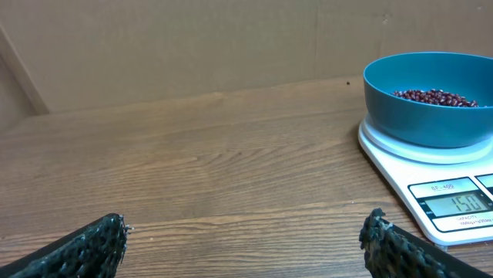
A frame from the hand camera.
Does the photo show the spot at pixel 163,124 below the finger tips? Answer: No.
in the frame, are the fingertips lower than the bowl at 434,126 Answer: Yes.
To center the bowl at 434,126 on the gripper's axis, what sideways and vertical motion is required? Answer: Aligning the claw with the bowl at 434,126 in the gripper's frame takes 19.3 cm to the right and 2.7 cm down.
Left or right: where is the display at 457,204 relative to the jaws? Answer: Hmm, right.
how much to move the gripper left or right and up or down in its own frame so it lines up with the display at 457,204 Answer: Move 20.9 cm to the right and 9.3 cm down.
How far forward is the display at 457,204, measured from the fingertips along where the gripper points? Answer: 12.2 cm from the fingertips.
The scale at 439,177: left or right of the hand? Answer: That's right.
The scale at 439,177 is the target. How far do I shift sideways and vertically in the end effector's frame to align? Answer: The in-plane displacement from the gripper axis to the scale at 439,177 amounts to 20.9 cm to the right and 8.3 cm down.
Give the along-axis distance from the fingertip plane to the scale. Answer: 15.3 cm along the approach axis.
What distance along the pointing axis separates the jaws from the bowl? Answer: Estimated 16.5 cm.
